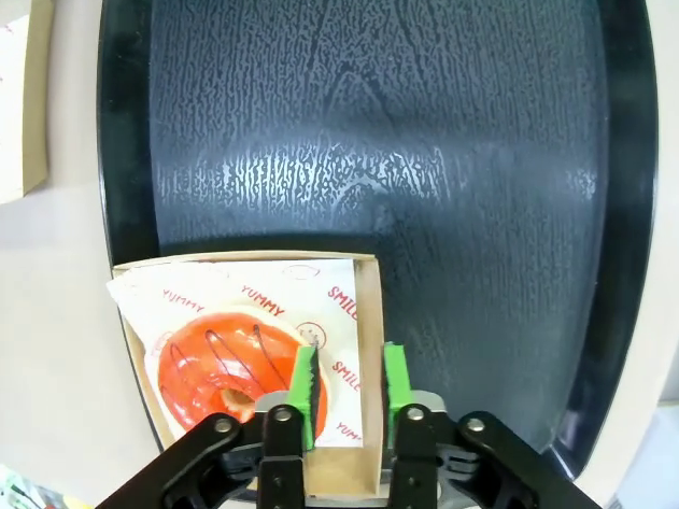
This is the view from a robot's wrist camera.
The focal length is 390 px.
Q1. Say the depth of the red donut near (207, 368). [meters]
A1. 0.173 meters.

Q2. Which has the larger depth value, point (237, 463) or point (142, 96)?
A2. Point (142, 96).

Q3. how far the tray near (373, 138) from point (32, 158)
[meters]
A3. 0.207 meters.

